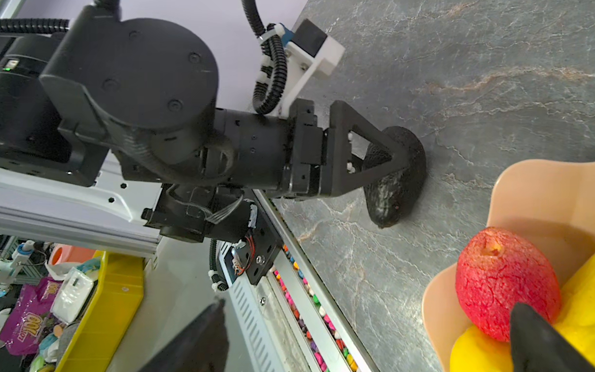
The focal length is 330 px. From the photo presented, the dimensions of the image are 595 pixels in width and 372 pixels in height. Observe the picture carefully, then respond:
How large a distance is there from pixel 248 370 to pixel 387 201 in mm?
288

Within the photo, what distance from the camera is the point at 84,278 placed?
31.00 inches

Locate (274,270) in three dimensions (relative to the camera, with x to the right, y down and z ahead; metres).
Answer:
(-0.025, 0.105, 0.487)

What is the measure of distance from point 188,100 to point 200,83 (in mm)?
11

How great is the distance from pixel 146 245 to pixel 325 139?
0.714 meters

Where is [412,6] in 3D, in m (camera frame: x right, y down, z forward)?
(0.158, -0.232, 0.406)

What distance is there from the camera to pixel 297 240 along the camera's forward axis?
0.472 meters

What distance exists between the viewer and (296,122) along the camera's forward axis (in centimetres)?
23.9

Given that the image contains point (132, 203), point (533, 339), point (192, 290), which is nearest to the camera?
point (533, 339)

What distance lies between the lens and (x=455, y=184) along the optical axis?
0.290m

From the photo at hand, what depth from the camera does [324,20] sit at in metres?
0.590

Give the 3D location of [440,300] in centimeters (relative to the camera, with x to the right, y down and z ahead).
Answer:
(9.5, 7.1, 21.4)

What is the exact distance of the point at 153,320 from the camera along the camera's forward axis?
73.9cm

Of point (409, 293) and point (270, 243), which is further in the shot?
point (270, 243)

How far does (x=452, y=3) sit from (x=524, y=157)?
21.8 cm

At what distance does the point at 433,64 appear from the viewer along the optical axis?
350mm

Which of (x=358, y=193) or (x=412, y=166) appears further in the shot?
(x=358, y=193)

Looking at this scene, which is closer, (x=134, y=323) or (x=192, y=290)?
(x=192, y=290)

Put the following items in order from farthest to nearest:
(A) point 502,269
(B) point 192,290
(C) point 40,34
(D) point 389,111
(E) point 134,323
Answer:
1. (E) point 134,323
2. (B) point 192,290
3. (D) point 389,111
4. (C) point 40,34
5. (A) point 502,269

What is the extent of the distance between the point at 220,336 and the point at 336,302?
28.8 cm

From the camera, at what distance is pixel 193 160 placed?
9.32 inches

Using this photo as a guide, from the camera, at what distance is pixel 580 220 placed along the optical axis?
17.9 cm

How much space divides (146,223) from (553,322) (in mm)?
441
